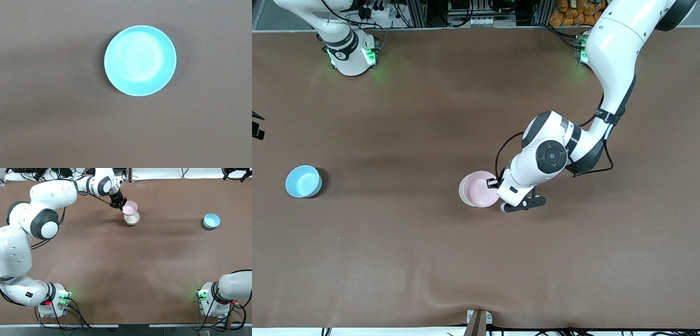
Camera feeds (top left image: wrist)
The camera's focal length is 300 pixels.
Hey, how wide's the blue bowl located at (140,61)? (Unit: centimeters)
About 12.3 cm.
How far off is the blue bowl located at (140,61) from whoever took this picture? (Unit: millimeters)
About 532 mm.
